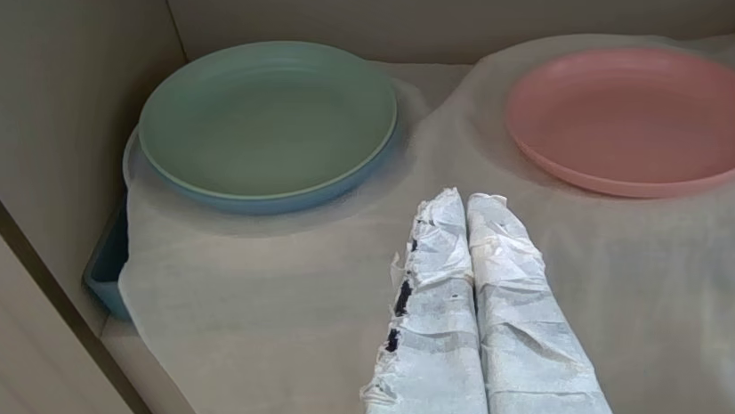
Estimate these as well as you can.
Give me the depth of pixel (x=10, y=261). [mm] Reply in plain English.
From where the picture was taken, pixel (x=10, y=261) is about 365 millimeters away.

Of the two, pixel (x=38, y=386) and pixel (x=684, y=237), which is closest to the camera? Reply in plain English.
Out of pixel (x=38, y=386) and pixel (x=684, y=237), closest to the camera is pixel (x=684, y=237).

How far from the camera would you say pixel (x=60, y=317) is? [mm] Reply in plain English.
The distance between the lens and pixel (x=60, y=317) is 398 millimeters.

